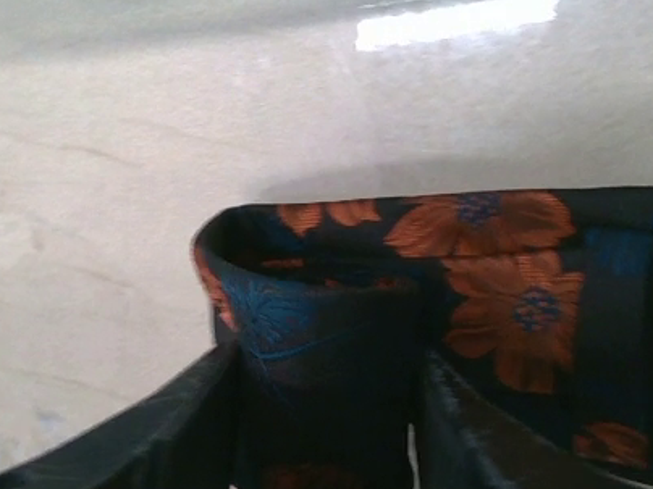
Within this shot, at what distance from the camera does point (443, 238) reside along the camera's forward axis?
0.14 meters

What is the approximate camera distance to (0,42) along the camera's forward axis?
22.8 centimetres

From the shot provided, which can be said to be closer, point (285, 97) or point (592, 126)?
point (592, 126)

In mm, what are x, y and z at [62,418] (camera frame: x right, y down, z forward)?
(-107, 71, 259)

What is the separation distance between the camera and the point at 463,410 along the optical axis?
0.10 metres

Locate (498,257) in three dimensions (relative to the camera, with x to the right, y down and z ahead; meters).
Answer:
(0.038, 0.003, 0.137)

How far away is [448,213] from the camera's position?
144mm

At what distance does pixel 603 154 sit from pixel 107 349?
0.18m

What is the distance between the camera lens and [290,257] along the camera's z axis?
0.16 meters

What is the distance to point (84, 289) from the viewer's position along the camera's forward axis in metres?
0.23

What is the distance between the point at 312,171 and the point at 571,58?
0.233ft

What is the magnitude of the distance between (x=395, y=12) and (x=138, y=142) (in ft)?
0.31

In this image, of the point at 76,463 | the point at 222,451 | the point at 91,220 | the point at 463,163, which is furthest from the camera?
the point at 91,220

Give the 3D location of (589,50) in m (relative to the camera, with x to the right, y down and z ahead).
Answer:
(0.055, -0.040, 0.129)

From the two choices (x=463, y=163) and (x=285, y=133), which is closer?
(x=463, y=163)

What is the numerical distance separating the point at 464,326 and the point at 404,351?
0.066 ft

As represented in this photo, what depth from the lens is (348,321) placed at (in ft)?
0.40

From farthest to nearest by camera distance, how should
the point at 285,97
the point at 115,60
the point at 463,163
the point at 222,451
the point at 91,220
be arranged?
the point at 91,220
the point at 115,60
the point at 285,97
the point at 463,163
the point at 222,451

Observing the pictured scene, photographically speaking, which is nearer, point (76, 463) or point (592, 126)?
point (76, 463)

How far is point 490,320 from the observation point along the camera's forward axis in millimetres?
139

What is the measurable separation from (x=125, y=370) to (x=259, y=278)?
0.13m

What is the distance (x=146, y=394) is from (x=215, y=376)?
0.387 feet

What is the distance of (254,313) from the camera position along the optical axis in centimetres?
12.5
